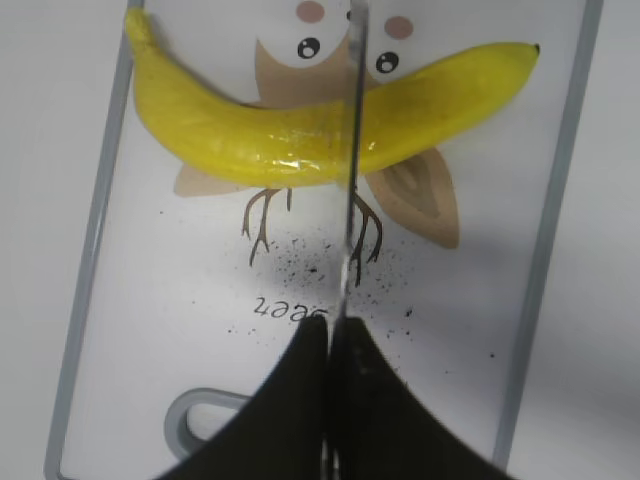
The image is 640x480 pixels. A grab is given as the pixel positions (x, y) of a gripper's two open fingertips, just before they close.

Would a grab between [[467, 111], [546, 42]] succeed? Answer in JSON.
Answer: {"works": false, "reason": "finger_hits_object"}

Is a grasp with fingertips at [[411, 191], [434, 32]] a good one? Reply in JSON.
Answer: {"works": true}

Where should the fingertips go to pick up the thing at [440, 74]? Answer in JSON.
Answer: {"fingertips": [[418, 49], [465, 159]]}

